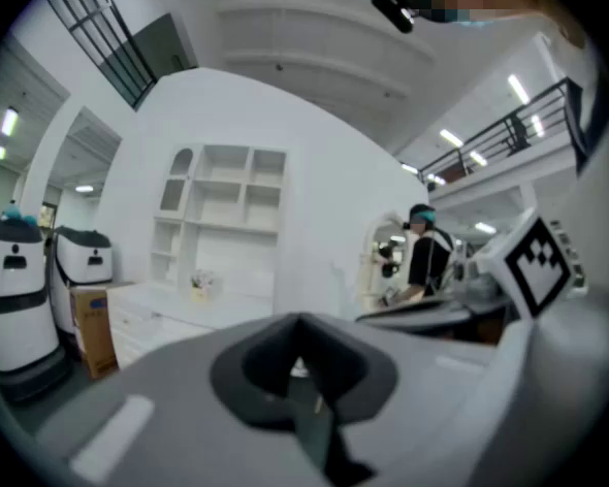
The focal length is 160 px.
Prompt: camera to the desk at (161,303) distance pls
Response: About 62.6 centimetres.

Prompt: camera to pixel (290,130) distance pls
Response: About 132.2 centimetres.

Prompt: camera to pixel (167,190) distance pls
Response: About 89.3 centimetres.

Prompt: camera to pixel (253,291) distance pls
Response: About 116.2 centimetres.

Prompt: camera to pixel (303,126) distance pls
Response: About 135.1 centimetres.

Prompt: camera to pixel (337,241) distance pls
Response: About 133.9 centimetres.

